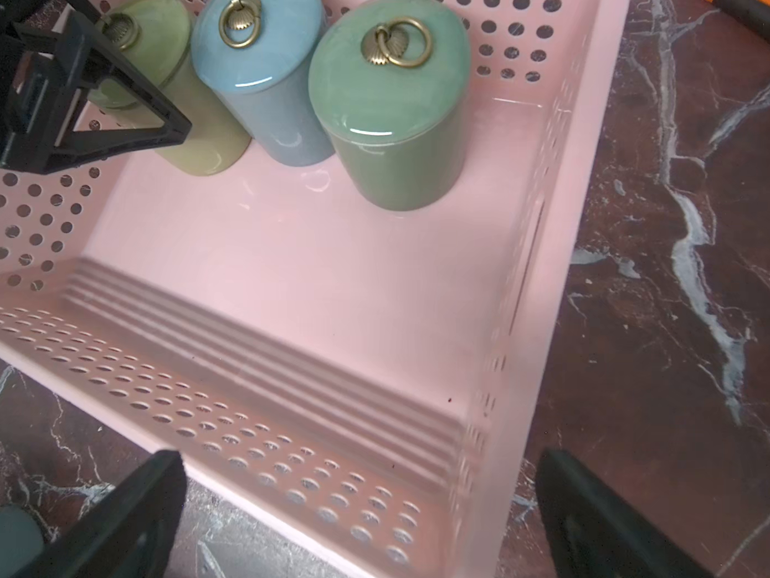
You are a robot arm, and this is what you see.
Question: Does the extended centerline of the gripper come within 1 inch of the pink basket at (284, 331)? Answer yes or no.
Answer: No

Question: How far is the olive canister at (391, 62) in front of your fingers, counting only the gripper's forward direction, in inches? Just the number.
Answer: 4.8

Question: State the lateral offset of the olive canister at (391, 62) with respect to the gripper tips. Measure in inches. Just the number. Count right as positive.
Answer: +0.5

Question: How far must you still advance to be level with the pink basket, in inches? Just the number.
Answer: 5.4

